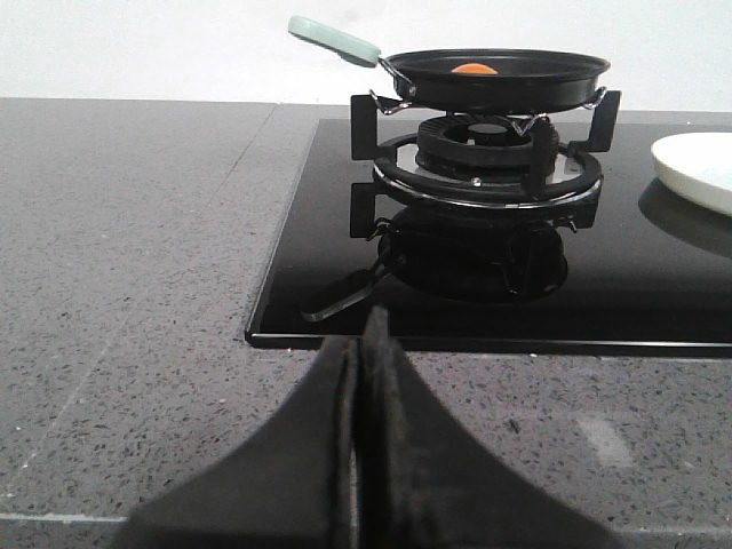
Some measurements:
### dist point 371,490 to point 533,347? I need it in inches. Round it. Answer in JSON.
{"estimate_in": 7}

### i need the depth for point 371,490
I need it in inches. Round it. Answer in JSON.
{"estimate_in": 3}

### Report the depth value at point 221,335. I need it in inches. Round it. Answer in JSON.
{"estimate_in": 10}

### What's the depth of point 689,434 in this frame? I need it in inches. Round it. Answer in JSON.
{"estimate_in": 8}

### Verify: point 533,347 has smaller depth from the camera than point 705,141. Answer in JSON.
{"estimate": true}

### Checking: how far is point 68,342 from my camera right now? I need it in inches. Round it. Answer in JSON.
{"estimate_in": 10}

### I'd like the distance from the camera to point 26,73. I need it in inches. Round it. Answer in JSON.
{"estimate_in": 27}

